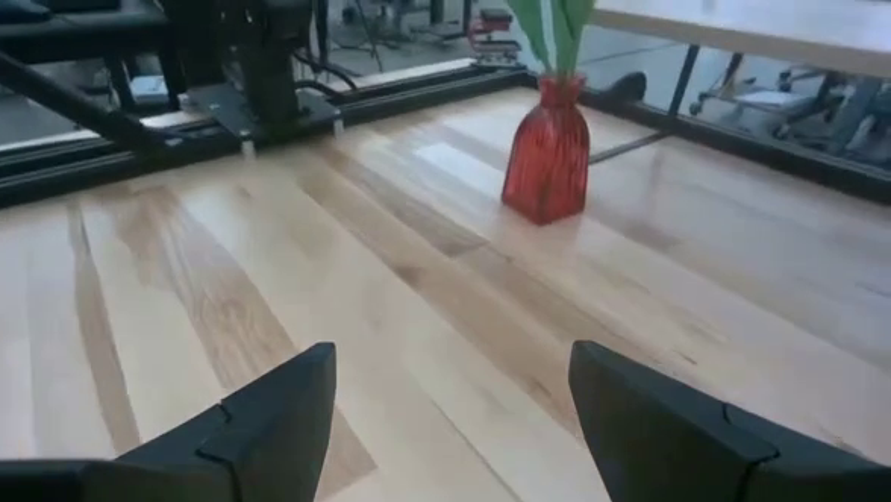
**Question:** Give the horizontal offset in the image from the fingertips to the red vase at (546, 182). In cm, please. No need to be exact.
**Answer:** It's 10cm to the right.

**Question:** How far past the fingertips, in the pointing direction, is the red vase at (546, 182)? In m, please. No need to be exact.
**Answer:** Roughly 0.29m.

